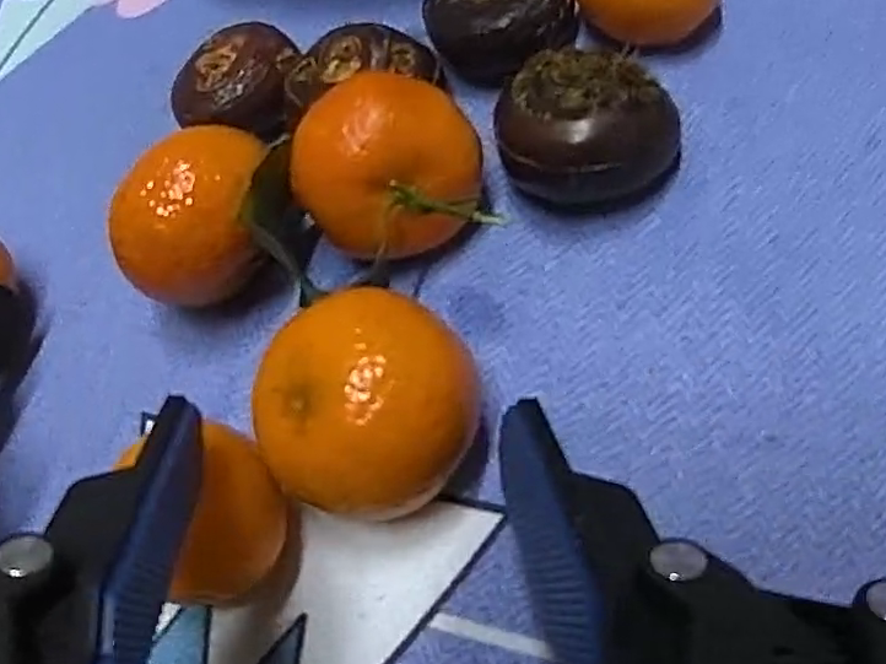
Should I advise someone starting from the mandarin at x=365, y=387 to search to the left in the image for the dark chestnut-like fruit at x=590, y=127?
Answer:
no
A person faces the camera. To push the mandarin at x=365, y=387 toward the dark chestnut-like fruit at x=590, y=127, which way should they slide it, their right or left?
Answer:
left
